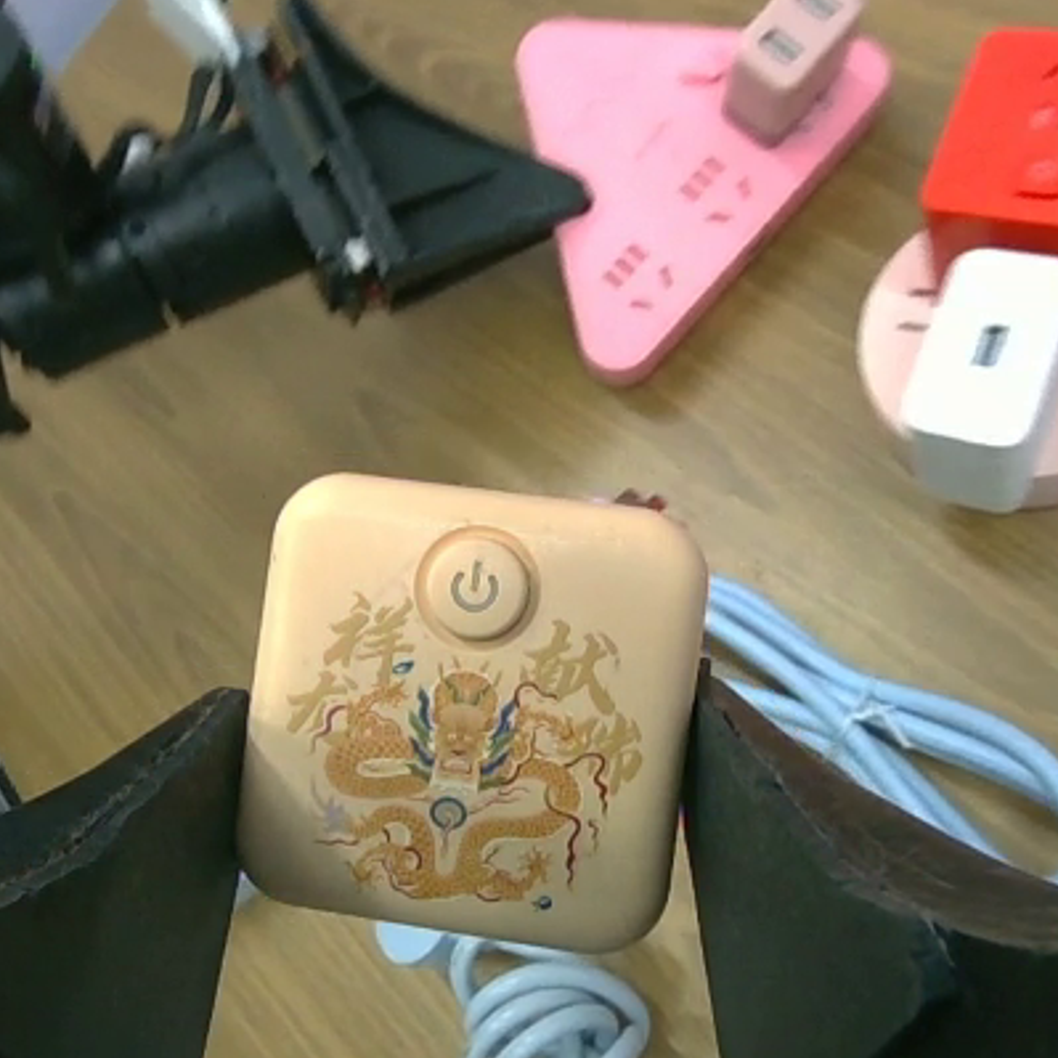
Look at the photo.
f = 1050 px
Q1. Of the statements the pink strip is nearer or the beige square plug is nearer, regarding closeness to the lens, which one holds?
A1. The beige square plug is nearer.

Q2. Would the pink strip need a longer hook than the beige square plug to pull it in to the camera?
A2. Yes.

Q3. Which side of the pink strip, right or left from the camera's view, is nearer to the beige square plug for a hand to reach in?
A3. Left.

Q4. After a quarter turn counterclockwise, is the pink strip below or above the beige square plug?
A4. Above.

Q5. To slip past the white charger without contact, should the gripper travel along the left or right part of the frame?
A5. Left.

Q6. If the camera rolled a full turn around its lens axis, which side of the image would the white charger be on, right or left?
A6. Right.

